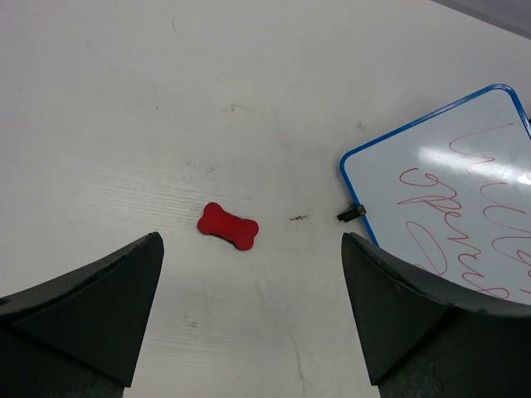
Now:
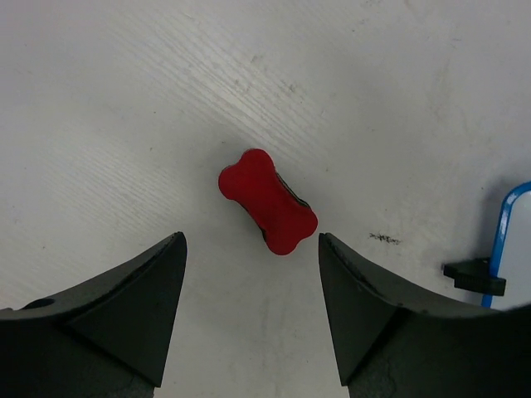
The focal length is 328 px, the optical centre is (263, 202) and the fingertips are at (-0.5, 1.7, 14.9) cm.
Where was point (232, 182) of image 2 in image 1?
[205, 225]
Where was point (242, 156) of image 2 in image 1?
[204, 210]
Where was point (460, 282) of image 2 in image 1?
[346, 218]
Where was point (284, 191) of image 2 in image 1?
[233, 217]
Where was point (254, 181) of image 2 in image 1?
[216, 218]
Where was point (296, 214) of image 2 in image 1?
[245, 225]
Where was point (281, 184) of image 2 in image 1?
[230, 214]
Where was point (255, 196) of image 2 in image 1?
[220, 226]
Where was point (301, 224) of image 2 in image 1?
[250, 229]
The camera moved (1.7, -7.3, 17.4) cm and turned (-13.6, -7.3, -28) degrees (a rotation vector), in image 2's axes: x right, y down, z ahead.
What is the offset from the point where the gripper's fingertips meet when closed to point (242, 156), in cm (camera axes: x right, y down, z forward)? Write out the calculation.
Same point in image 1: (204, 210)
Lens distortion: small
With the camera's turn undone = (204, 210) rotated by (13.6, 7.3, 28) degrees = (266, 115)
Parallax in y = 115 − 156 = -41 px
Pixels from centre = 115 − 202 = -87 px
Depth = (focal length × move down − pixels from centre × move ahead) ÷ parallax = (328 × (-7.3) − (-87) × 17.4) ÷ (-41) = (-2394.4 − (-1513.8)) ÷ (-41) = -880.6 ÷ (-41) = 21.5 cm
Right of the camera = (x − centre x) × depth ÷ focal length = (242 − 263) × 21.5 ÷ 328 = -1.4 cm
Down from the camera = (y − centre y) × depth ÷ focal length = (156 − 202) × 21.5 ÷ 328 = -3.0 cm
From the fingertips = (right, down, depth) − fingertips = (-1.4, -3.0, 21.5) − (-0.5, 1.7, 14.9) = (-0.9, -4.7, 6.6) cm
Between the fingers? no
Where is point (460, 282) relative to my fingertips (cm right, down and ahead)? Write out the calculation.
Same point in image 1: (346, 218)
Lens distortion: small
With the camera's turn undone = (346, 218) rotated by (13.6, 7.3, 28) degrees = (392, 191)
Parallax in y = 191 − 282 = -91 px
Pixels from centre = 191 − 202 = -11 px
Depth = (focal length × move down − pixels from centre × move ahead) ÷ parallax = (328 × (-7.3) − (-11) × 17.4) ÷ (-91) = (-2394.4 − (-191.4)) ÷ (-91) = -2203 ÷ (-91) = 24.2 cm
Right of the camera ≈ 14.7 cm
Down from the camera ≈ 6.0 cm
From the fingertips = (right, down, depth) − fingertips = (14.7, 6.0, 24.2) − (-0.5, 1.7, 14.9) = (15.2, 4.3, 9.3) cm
Between the fingers? no
